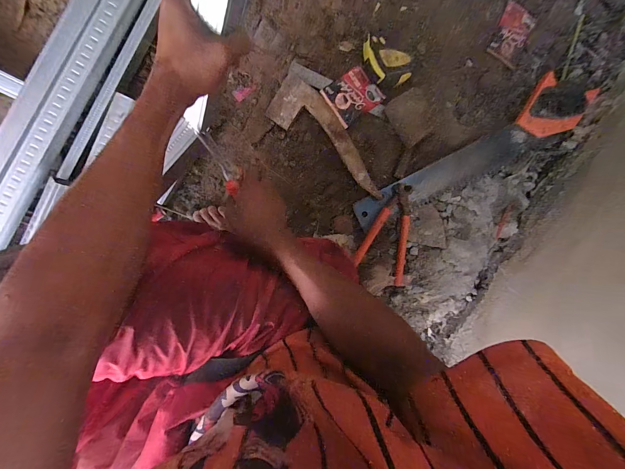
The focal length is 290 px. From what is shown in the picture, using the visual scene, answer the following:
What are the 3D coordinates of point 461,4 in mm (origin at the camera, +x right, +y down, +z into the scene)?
(307, -473, 598)

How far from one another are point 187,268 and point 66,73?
42.3 cm

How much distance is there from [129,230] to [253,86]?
44.5 cm

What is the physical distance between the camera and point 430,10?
59.9 cm

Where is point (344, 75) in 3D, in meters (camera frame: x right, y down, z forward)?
(0.065, -0.322, 0.591)

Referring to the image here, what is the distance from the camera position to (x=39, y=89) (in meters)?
0.474

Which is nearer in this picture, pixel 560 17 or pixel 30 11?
pixel 30 11

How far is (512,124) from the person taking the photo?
60.8 centimetres

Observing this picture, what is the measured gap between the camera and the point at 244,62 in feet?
1.892

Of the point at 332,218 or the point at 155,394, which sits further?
the point at 332,218

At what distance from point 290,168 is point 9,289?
47.9 cm

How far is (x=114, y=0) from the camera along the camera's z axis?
472mm

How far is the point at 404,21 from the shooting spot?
1.975 ft

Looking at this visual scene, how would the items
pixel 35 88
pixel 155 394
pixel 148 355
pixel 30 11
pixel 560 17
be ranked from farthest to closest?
pixel 560 17 → pixel 30 11 → pixel 35 88 → pixel 155 394 → pixel 148 355

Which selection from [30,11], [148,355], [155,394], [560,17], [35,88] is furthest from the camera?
[560,17]

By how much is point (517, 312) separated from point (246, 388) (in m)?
0.514

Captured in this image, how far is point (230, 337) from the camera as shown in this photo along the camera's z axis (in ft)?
1.079

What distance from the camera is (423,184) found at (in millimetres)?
622

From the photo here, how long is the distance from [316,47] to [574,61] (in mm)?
575

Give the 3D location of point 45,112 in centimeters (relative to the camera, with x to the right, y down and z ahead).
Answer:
(-43.9, -20.1, 47.9)

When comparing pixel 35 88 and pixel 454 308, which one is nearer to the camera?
pixel 35 88

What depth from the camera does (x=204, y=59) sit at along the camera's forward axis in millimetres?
274

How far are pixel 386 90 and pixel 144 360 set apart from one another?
1.980 feet
